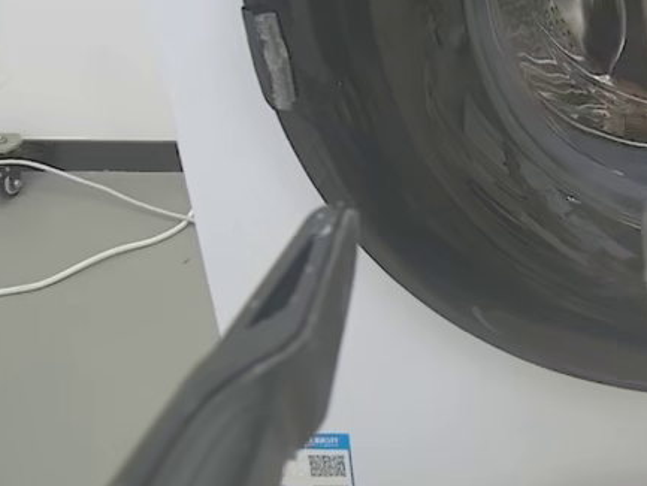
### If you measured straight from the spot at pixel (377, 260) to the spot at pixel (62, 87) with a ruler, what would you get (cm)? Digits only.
87.3

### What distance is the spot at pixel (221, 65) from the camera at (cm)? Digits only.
39.1

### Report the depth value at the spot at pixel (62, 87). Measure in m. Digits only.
1.157

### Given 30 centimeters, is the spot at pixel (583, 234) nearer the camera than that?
no

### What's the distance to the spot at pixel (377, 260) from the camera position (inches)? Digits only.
16.3

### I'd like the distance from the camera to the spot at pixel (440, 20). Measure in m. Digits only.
0.348

